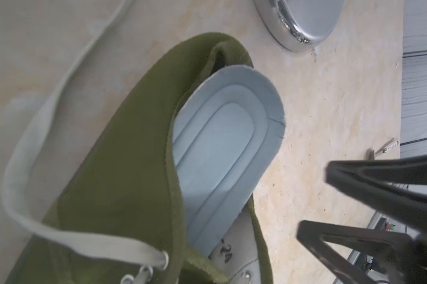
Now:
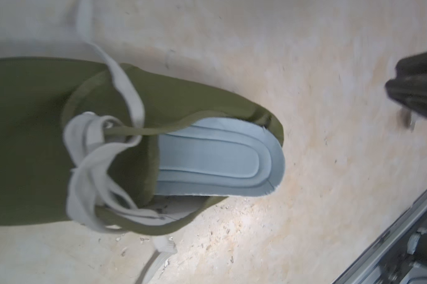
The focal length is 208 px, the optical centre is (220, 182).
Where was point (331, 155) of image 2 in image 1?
[322, 206]
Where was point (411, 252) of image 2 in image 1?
[370, 261]
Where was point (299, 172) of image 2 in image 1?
hidden
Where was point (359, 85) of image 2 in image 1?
[341, 141]
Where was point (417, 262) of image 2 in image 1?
[372, 270]
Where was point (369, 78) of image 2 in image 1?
[348, 133]
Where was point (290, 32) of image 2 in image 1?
[297, 112]
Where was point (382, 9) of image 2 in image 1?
[358, 72]
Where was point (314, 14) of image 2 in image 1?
[313, 90]
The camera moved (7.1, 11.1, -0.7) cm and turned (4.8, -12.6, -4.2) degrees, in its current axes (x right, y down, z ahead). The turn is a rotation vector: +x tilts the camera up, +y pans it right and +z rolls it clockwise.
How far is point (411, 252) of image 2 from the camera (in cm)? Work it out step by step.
Same point in image 1: (370, 261)
Lens distortion: small, but non-square pixels can throw off triangulation
Depth by eye ≈ 37.7 cm
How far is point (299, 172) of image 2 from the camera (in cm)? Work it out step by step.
Same point in image 1: hidden, so can't triangulate
Depth by eye ≈ 26.9 cm
